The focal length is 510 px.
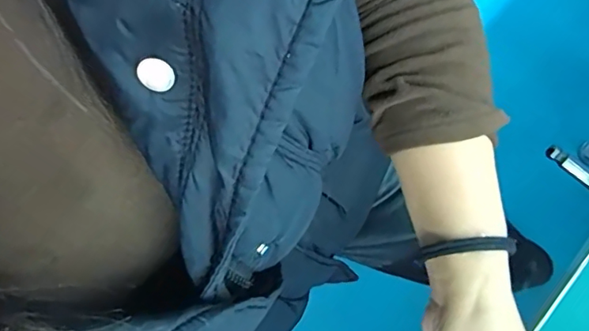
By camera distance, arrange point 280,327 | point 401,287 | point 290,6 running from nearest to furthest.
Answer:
point 290,6 < point 280,327 < point 401,287

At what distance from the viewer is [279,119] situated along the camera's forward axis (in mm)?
133

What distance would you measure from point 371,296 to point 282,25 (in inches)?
39.86

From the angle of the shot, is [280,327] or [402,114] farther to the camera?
[280,327]

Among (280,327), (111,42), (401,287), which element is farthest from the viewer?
(401,287)

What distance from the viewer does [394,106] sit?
0.302 m

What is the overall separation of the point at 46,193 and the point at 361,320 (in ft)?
3.117

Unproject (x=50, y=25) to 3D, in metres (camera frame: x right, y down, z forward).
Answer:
(-0.071, -0.041, 0.153)

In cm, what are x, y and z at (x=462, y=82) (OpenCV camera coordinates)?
(9.5, -4.7, 28.3)

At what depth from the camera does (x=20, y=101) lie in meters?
0.166

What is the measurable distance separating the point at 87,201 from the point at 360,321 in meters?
0.939

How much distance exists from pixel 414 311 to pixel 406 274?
461 millimetres

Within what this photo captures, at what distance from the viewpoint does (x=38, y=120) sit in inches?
6.76

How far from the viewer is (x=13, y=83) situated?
0.161 meters

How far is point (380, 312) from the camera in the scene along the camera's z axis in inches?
41.29

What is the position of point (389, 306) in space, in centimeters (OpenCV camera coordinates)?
(19.3, 28.2, 104.7)

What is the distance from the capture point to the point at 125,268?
0.212 metres

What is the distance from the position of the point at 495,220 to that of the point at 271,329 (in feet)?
0.799

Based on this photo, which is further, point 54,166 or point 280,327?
point 280,327

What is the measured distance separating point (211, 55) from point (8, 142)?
0.088 meters

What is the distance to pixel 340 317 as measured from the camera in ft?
3.527

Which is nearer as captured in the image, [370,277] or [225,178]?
[225,178]

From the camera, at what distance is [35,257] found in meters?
0.190
